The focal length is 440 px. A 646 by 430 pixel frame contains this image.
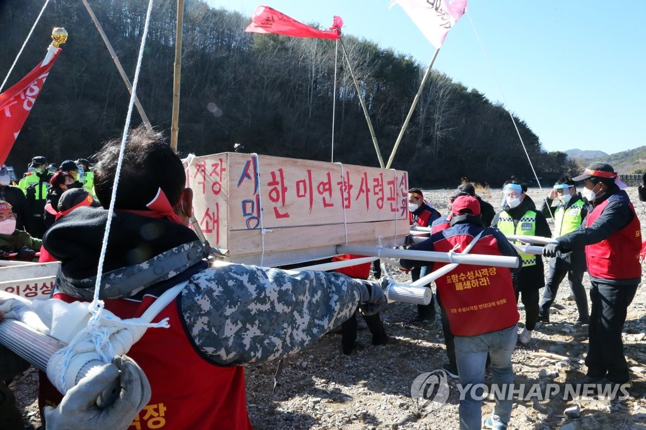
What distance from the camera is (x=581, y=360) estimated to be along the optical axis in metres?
4.49

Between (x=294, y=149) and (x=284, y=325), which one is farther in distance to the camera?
(x=294, y=149)

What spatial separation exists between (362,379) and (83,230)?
3614 mm

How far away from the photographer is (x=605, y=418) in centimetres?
348

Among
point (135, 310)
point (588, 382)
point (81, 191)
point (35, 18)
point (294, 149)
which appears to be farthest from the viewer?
point (294, 149)

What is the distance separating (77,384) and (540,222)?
527cm

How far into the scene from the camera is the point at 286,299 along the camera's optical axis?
1218mm

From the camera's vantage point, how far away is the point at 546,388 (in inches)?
160

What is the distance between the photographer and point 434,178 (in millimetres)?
37281

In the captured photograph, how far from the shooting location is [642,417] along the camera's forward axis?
3.43 m

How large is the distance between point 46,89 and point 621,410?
87.3ft

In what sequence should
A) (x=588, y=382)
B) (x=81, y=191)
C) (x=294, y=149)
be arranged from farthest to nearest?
(x=294, y=149) → (x=588, y=382) → (x=81, y=191)

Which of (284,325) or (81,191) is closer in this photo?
(284,325)

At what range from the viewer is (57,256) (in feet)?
3.84

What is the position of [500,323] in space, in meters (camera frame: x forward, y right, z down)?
(3.02, 1.22, 0.74)

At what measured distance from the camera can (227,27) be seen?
103 feet

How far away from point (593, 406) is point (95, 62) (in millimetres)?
28630

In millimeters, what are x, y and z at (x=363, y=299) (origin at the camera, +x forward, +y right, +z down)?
(1519, 138, 293)

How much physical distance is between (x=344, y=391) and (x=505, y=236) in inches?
78.6

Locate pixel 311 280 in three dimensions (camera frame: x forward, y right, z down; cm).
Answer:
(130, -3, 19)

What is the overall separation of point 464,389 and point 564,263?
3.28 meters

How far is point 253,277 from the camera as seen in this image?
1.20 m

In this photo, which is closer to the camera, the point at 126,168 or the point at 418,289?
the point at 126,168
